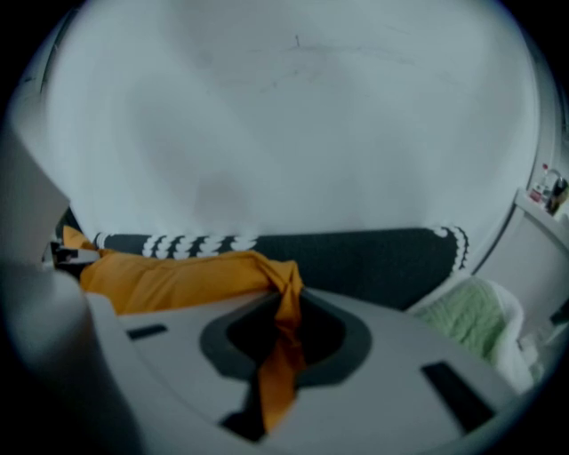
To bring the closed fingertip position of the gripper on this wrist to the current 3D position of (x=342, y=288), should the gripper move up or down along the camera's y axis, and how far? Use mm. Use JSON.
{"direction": "down", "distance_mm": 54}

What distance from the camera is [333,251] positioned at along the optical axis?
0.208m

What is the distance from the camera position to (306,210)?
220 mm

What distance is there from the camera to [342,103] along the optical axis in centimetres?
13.4

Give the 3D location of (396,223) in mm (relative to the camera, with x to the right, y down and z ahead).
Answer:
(213, 0, 217)

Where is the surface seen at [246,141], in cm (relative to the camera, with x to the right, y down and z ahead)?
(-5.9, -11.8, 17.1)

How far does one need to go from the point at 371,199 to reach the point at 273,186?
0.163 meters

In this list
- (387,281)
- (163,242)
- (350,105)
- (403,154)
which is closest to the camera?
(350,105)

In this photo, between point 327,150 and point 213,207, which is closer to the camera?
point 327,150

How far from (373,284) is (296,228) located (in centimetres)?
17.0

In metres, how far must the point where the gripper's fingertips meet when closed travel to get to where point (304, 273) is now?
0.105

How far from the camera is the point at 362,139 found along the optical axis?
156 millimetres

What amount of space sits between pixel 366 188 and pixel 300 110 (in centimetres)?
15.2

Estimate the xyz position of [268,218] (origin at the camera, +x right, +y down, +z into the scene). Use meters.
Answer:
(-0.034, -0.009, 0.233)

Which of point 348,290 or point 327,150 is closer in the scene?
point 327,150

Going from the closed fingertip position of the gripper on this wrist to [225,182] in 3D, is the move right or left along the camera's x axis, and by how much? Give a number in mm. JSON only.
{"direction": "left", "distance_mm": 96}

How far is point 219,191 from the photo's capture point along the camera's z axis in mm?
213

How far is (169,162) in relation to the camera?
18.7cm

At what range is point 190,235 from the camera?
25.6 cm

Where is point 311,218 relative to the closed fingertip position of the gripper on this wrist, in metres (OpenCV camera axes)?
(0.049, -0.062, 0.119)

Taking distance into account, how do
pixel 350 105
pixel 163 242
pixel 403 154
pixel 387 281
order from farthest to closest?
pixel 163 242 → pixel 387 281 → pixel 403 154 → pixel 350 105

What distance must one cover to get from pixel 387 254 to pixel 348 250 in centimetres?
7.5

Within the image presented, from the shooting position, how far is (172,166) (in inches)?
7.53

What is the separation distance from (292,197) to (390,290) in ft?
0.800

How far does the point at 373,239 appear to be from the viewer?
8.19 inches

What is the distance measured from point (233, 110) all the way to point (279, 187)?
135mm

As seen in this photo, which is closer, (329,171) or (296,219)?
(329,171)
